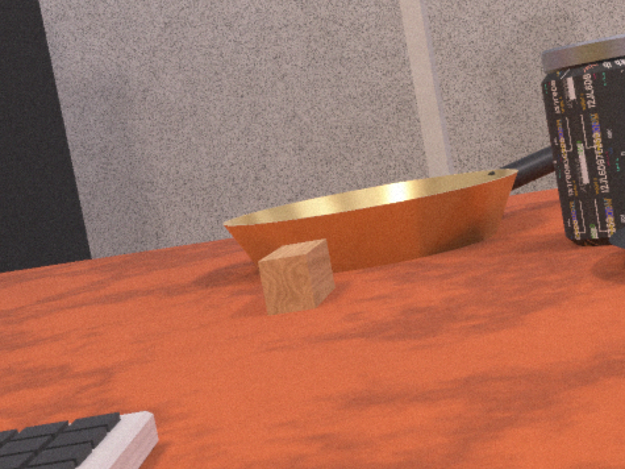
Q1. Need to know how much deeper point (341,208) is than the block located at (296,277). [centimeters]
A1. 34.0 centimeters.

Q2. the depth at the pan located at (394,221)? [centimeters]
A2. 77.3 centimeters.

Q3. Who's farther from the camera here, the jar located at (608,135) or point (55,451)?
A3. The jar located at (608,135).

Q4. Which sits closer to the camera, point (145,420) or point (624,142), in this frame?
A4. Point (145,420).

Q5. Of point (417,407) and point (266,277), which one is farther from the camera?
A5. Point (266,277).

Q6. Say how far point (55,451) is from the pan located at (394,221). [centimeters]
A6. 45.2 centimeters.

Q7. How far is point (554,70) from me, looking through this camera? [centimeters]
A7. 69.0 centimeters.

